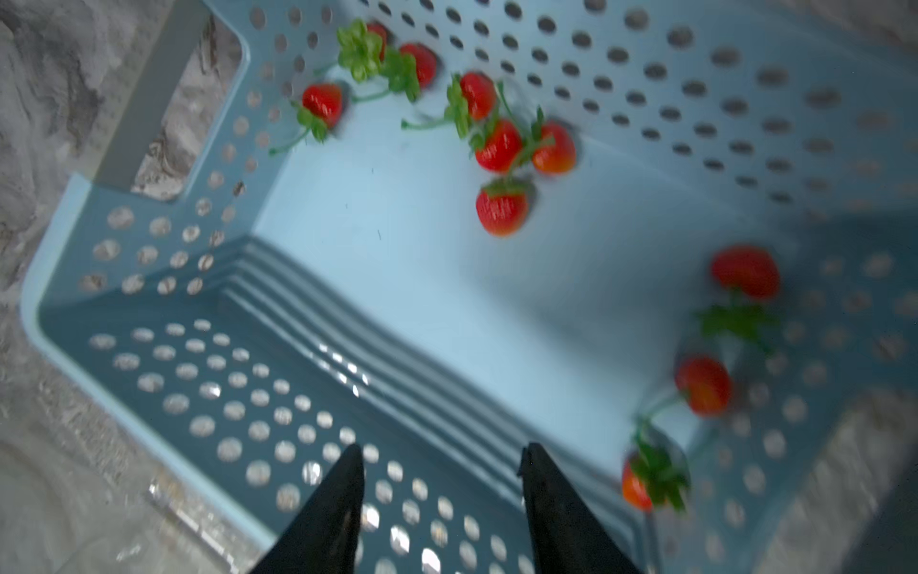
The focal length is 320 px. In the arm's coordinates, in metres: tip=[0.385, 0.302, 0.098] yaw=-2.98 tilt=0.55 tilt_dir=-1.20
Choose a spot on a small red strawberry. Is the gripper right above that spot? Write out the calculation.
Small red strawberry: at (495, 156)
Spot straight below the gripper: (468, 392)
Offset right in the image ≈ 0.015 m
Offset up in the image ≈ 0.117 m
Image right, in the arm's axes = (cos(yaw), sin(yaw)) = (cos(-2.98), sin(-2.98)) = (-0.987, -0.161)
Image up, in the arm's axes = (-sin(yaw), cos(yaw)) = (0.161, -0.987)
Move = offset right * image right + offset up * image up = 0.015 * (-0.987, -0.161) + 0.117 * (0.161, -0.987) = (0.004, -0.118) m
New position = tip + move = (0.385, 0.302) + (0.004, -0.118) = (0.389, 0.184) m
Distance to move = sqrt(0.004^2 + (-0.118)^2) = 0.118 m
Lined up (within 0.02 m)? 0.118 >= 0.02, so no
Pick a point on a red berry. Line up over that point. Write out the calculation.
Red berry: at (323, 98)
Spot straight below the gripper: (468, 392)
Offset right in the image ≈ -0.081 m
Offset up in the image ≈ 0.153 m
Image right, in the arm's axes = (cos(yaw), sin(yaw)) = (cos(-2.98), sin(-2.98)) = (-0.987, -0.161)
Image up, in the arm's axes = (-sin(yaw), cos(yaw)) = (0.161, -0.987)
Move = offset right * image right + offset up * image up = -0.081 * (-0.987, -0.161) + 0.153 * (0.161, -0.987) = (0.105, -0.138) m
New position = tip + move = (0.385, 0.302) + (0.105, -0.138) = (0.490, 0.164) m
Distance to move = sqrt(0.105^2 + (-0.138)^2) = 0.173 m
Already lined up (within 0.02 m)? 0.173 >= 0.02, so no
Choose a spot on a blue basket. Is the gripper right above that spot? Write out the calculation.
Blue basket: at (285, 315)
Spot straight below the gripper: (468, 392)
Offset right in the image ≈ -0.113 m
Offset up in the image ≈ 0.038 m
Image right, in the arm's axes = (cos(yaw), sin(yaw)) = (cos(-2.98), sin(-2.98)) = (-0.987, -0.161)
Image up, in the arm's axes = (-sin(yaw), cos(yaw)) = (0.161, -0.987)
Move = offset right * image right + offset up * image up = -0.113 * (-0.987, -0.161) + 0.038 * (0.161, -0.987) = (0.118, -0.019) m
New position = tip + move = (0.385, 0.302) + (0.118, -0.019) = (0.503, 0.283) m
Distance to move = sqrt(0.118^2 + (-0.019)^2) = 0.120 m
Lined up (within 0.02 m)? 0.120 >= 0.02, so no
